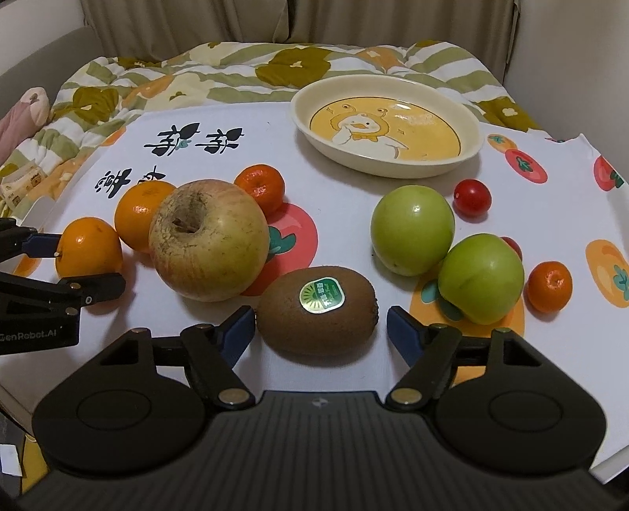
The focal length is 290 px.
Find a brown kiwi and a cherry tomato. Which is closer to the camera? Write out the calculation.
Brown kiwi: at (317, 311), depth: about 12.2 cm
Cherry tomato: at (472, 197), depth: about 20.5 cm
Compare the depths: 12.2 < 20.5
Answer: brown kiwi
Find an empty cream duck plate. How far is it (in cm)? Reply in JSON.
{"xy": [387, 124], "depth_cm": 29.4}
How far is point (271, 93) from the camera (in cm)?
74.8
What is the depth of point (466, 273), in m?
0.142
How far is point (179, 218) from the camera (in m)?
0.146
